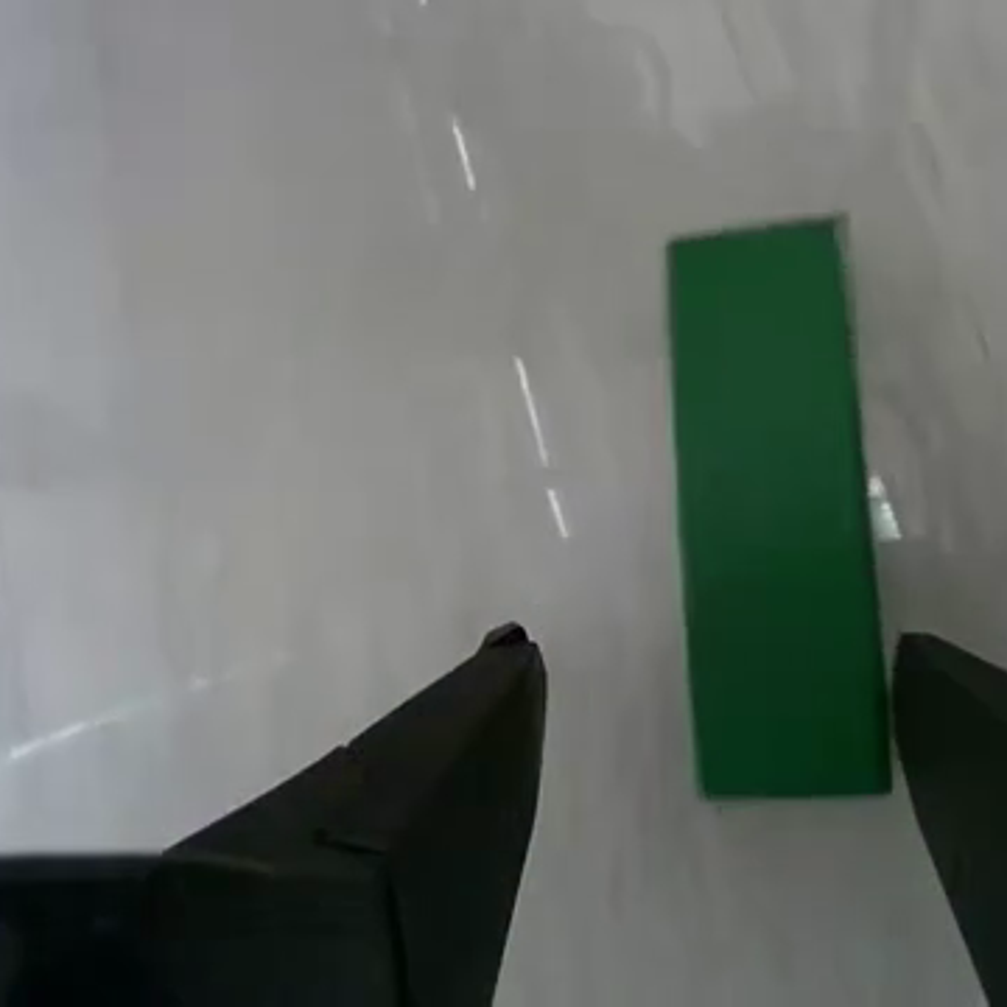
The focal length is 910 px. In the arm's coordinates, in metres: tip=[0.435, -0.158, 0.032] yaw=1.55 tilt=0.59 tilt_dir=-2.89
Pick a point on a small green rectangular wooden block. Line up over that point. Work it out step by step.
Small green rectangular wooden block: pixel (779, 504)
Where the gripper would land: (726, 670)
Gap right in the picture ≈ 0.008 m
Gap up in the picture ≈ 0.020 m
Picture right, in the arm's axes = (cos(yaw), sin(yaw)) = (cos(1.55), sin(1.55)) = (0.021, 1.000)
Picture up, in the arm's axes = (-sin(yaw), cos(yaw)) = (-1.000, 0.021)
Move = gap right · picture right + gap up · picture up = 0.008 · (0.021, 1.000) + 0.020 · (-1.000, 0.021) = (-0.020, 0.008) m
New position = tip + move = (0.435, -0.158) + (-0.020, 0.008) = (0.415, -0.150) m
Length of the move = √((-0.020)² + 0.008²) = 0.022 m
Already lined up (within 0.02 m)? 0.022 ≥ 0.02, so no
